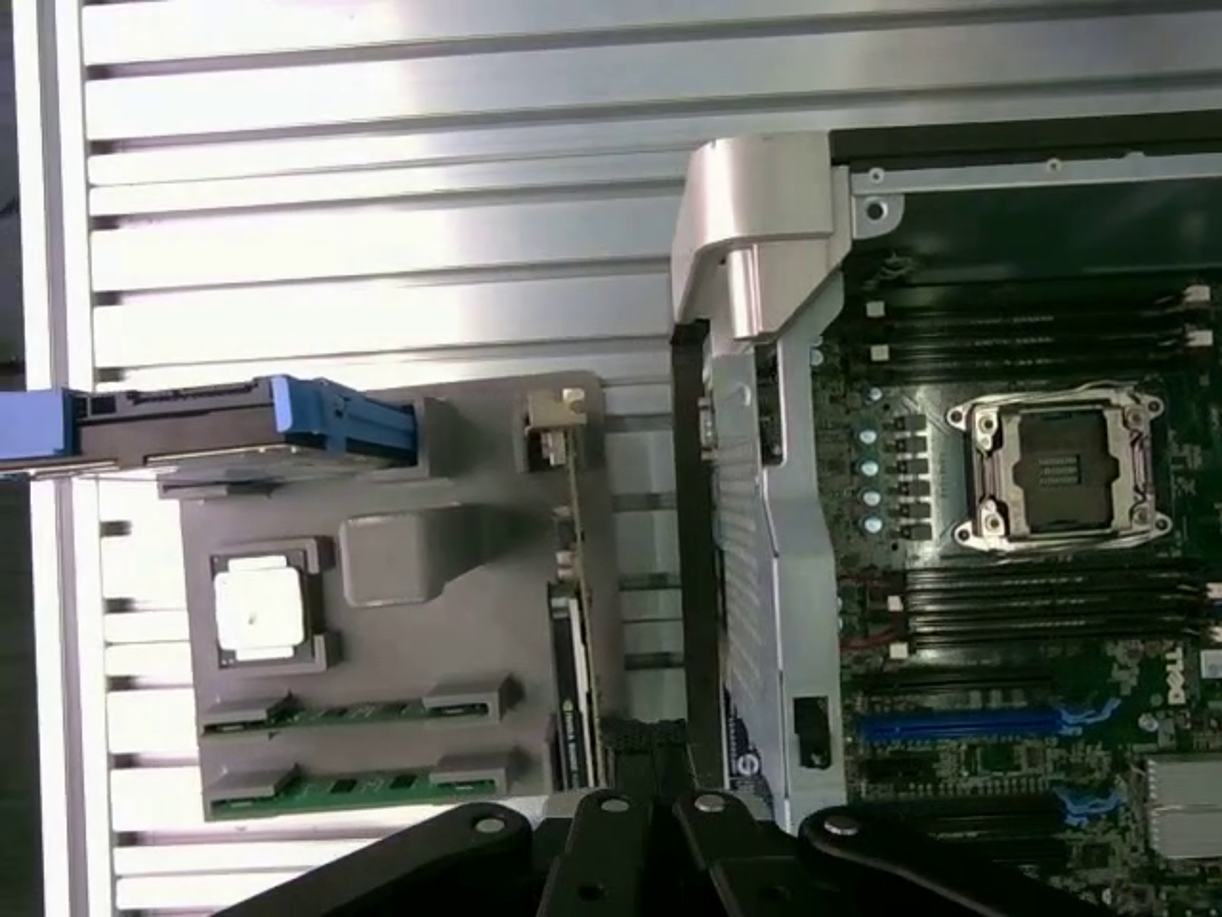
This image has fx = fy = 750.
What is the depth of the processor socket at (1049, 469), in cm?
35.6
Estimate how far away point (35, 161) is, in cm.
39.1
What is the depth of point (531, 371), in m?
0.378
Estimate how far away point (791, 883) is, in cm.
8.6
